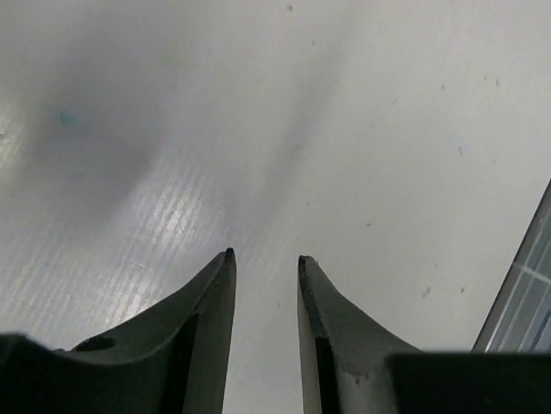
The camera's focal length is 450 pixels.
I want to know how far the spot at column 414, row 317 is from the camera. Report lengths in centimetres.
33.6 centimetres
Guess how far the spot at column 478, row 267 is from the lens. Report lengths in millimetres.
360 millimetres
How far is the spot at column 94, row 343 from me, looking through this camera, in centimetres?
7.4 centimetres
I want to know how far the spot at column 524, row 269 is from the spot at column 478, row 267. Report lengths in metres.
0.061 metres
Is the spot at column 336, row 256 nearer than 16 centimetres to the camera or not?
no
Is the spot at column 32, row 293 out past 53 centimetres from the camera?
no
